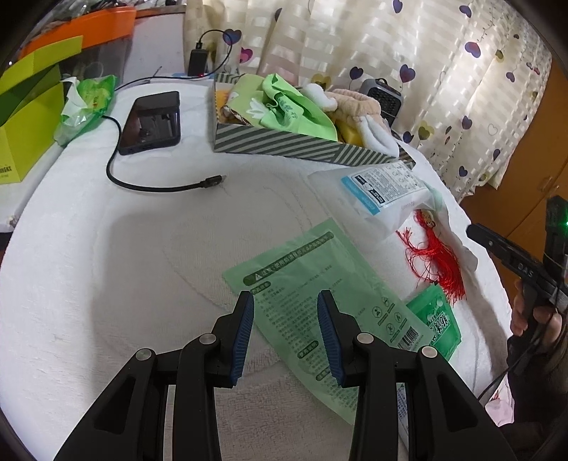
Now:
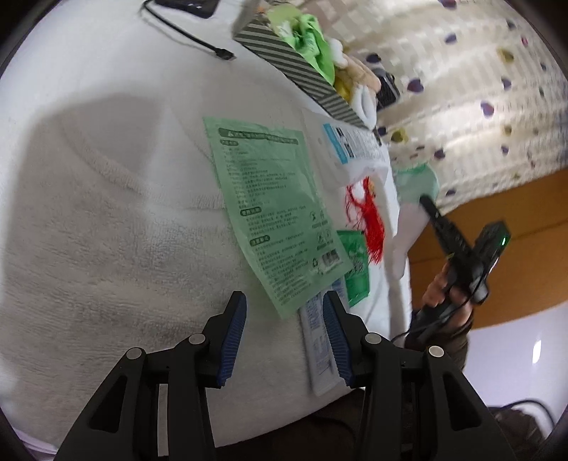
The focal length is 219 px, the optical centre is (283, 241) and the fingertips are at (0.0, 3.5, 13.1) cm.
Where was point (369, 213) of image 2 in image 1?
[436, 251]
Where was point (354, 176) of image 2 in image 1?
[392, 223]
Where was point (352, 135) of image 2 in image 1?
[375, 176]
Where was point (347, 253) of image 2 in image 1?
[425, 321]
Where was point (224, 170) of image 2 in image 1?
[267, 322]
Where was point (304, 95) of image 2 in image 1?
[312, 163]
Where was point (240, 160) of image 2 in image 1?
[278, 301]
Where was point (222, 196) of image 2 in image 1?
[274, 350]
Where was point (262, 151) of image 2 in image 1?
[298, 276]
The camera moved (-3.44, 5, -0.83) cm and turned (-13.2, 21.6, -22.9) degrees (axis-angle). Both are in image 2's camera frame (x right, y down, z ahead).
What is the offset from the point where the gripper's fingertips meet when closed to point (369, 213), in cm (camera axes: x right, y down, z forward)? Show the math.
In image 1: (436, 251)
Lens distortion: too large to triangulate
Depth by eye: about 29.1 cm
Right of the camera: about 12.2 cm
Down from the camera: about -3.9 cm
From the fingertips = (right, down, depth) - fingertips = (12.2, -3.9, 29.1) - (0.0, 3.5, 13.1) = (12.2, -7.4, 16.0) cm
If I closed now, would that point be between the fingertips? no
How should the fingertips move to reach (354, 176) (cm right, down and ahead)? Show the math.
In image 1: (392, 223)
Lens distortion: too large to triangulate
Depth by eye: about 25.0 cm
Right of the camera: about 8.6 cm
Down from the camera: about -7.9 cm
From the fingertips = (right, down, depth) - fingertips = (8.6, -7.9, 25.0) - (0.0, 3.5, 13.1) = (8.6, -11.4, 11.9) cm
If I closed now, would that point be between the fingertips? no
